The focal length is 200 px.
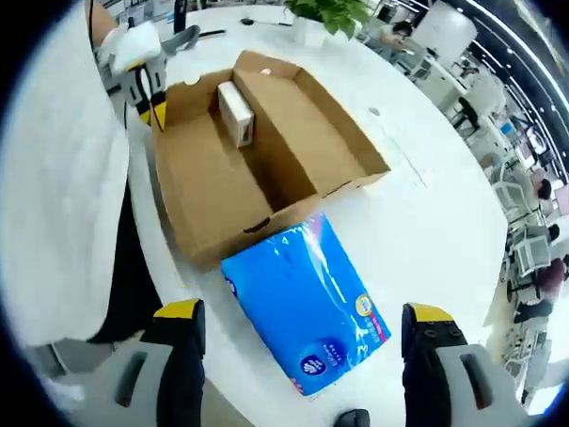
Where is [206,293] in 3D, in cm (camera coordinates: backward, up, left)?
(-18.0, -8.1, 8.0)

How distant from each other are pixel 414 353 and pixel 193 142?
0.889 ft

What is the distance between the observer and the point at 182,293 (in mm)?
179

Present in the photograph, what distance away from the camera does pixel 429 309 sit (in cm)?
7.5

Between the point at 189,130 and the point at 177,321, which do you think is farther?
the point at 189,130

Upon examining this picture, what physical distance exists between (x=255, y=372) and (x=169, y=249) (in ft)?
0.553

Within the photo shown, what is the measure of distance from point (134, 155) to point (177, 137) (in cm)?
6.2

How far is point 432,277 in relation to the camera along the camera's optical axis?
0.186 meters

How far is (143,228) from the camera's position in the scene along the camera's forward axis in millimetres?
183

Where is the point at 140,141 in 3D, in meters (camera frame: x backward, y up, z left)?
(-0.192, 0.092, 0.185)

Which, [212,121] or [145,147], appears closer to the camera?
[145,147]

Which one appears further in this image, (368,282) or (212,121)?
(212,121)

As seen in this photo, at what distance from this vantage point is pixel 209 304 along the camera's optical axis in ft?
0.585

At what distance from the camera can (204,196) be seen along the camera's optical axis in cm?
19.4

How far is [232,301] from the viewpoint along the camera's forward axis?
17.8 cm

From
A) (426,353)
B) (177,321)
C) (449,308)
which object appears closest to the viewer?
(426,353)

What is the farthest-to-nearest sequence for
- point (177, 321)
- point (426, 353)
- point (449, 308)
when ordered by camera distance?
1. point (449, 308)
2. point (177, 321)
3. point (426, 353)

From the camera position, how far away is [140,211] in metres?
0.184

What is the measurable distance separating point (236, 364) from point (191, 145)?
0.860 feet

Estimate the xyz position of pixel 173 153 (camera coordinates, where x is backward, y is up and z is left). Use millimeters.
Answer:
(-201, 71, 132)

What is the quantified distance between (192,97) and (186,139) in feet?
0.195

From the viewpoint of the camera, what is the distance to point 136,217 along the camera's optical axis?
18.3 cm

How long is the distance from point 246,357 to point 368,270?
0.543 ft
